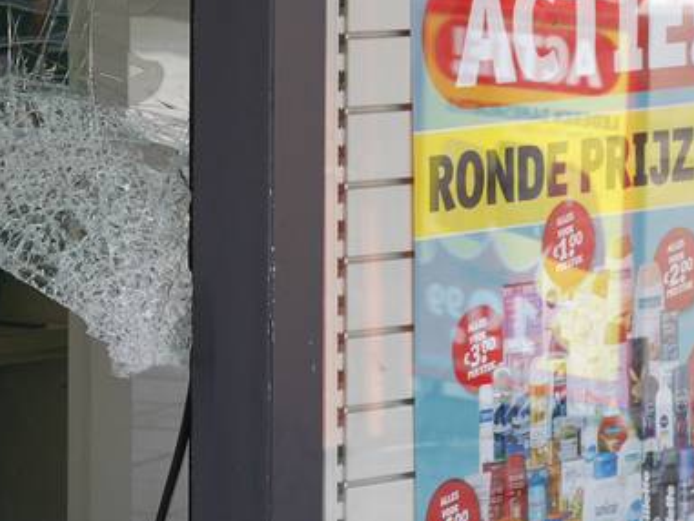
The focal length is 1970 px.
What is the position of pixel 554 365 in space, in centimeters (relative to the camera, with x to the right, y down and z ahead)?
(30, 15, 287)

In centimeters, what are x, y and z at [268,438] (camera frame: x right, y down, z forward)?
(-8, 19, 208)

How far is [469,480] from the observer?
2.80 m

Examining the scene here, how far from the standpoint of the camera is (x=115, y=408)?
2.46 metres

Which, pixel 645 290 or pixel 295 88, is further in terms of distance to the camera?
pixel 645 290

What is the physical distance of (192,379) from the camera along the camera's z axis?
2.19 m

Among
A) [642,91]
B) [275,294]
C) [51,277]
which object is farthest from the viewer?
[642,91]

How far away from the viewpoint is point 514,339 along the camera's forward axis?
2.82 m

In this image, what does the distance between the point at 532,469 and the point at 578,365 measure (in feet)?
0.55

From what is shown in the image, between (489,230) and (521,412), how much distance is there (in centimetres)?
27

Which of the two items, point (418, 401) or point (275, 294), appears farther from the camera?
point (418, 401)

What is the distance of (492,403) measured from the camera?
2.81 metres

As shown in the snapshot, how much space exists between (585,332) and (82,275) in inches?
32.6

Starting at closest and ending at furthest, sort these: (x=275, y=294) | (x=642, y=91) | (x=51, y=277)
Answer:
(x=275, y=294) < (x=51, y=277) < (x=642, y=91)

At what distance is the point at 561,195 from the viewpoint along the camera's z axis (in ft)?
9.34

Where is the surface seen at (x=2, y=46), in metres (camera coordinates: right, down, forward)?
(-0.44, -0.27, 2.50)

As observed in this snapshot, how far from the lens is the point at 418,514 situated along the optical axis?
275 centimetres

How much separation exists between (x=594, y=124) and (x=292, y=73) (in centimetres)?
92

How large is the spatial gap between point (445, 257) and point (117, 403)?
0.54 m

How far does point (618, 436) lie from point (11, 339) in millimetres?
948

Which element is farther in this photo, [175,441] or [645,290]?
[645,290]

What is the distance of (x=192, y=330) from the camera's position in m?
2.20

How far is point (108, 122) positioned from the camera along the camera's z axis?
2425mm
